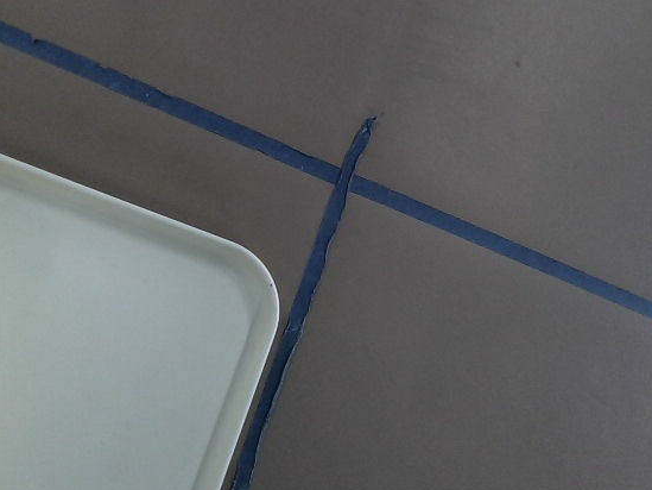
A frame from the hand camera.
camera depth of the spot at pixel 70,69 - 26.6 centimetres.
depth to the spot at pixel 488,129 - 32.7 centimetres.
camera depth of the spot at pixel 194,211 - 27.5 centimetres.
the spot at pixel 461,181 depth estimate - 31.9 centimetres.
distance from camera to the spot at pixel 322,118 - 29.9 centimetres.
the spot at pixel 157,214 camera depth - 26.2 centimetres.
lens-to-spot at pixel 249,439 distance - 27.2 centimetres.
